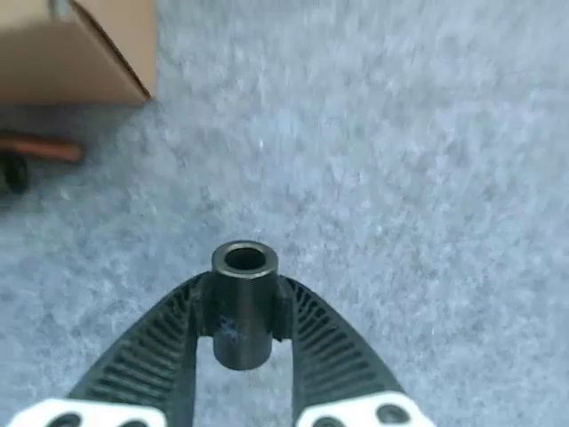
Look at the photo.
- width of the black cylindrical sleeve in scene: 1.6 cm
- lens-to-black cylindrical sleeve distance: 10.9 cm
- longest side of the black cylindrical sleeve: 3.8 cm
